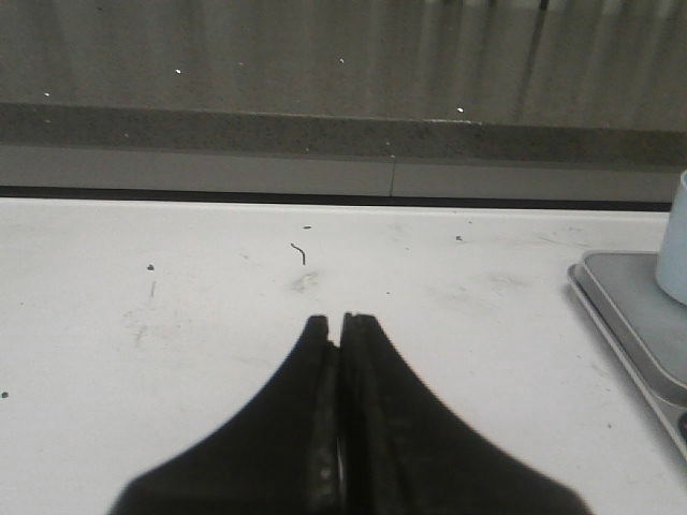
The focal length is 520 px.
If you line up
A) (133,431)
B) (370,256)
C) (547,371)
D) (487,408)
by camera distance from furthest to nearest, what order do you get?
(370,256)
(547,371)
(487,408)
(133,431)

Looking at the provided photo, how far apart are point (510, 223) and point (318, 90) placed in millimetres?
242

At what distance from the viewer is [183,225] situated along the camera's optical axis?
1.618ft

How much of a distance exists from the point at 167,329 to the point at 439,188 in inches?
12.31

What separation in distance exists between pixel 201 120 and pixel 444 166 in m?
0.241

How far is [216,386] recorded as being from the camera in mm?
335

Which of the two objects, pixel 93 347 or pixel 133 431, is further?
pixel 93 347

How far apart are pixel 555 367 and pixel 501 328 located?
1.85 inches

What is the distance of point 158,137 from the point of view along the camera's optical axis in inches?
19.39

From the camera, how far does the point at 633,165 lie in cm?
55.2

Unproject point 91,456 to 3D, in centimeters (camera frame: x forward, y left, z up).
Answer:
(28.9, 13.7, -12.1)

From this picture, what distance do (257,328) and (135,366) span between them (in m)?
0.083

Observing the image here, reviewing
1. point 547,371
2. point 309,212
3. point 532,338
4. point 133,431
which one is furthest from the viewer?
point 309,212

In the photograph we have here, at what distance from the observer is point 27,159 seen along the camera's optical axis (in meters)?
0.500

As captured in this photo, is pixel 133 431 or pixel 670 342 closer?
pixel 133 431

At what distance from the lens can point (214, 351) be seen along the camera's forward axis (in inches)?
14.21

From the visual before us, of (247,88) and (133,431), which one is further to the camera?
(247,88)

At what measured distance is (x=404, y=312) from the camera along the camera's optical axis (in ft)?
1.347

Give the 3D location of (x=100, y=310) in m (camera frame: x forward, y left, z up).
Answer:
(0.388, 0.179, -0.056)

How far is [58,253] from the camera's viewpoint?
1.453 ft

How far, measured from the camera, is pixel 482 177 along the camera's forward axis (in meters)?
0.549

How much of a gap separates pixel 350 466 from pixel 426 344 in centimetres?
30.2

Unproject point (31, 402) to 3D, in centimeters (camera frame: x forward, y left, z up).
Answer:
(31.6, 18.6, -10.1)
